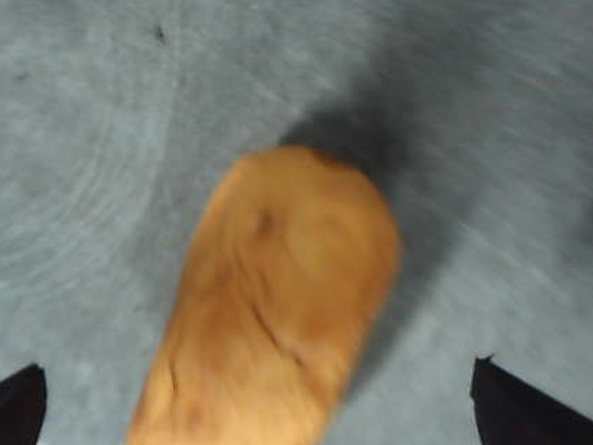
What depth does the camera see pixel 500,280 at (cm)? Approximately 17 centimetres.
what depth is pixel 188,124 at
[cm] It's about 18 centimetres away.
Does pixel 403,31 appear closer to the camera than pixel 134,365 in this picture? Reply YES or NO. YES
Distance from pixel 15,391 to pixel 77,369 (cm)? Close to 10 centimetres.
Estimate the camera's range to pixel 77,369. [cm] The depth is 20 centimetres.
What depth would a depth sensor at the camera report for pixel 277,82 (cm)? 17 centimetres or so.
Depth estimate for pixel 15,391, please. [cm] Close to 11 centimetres.
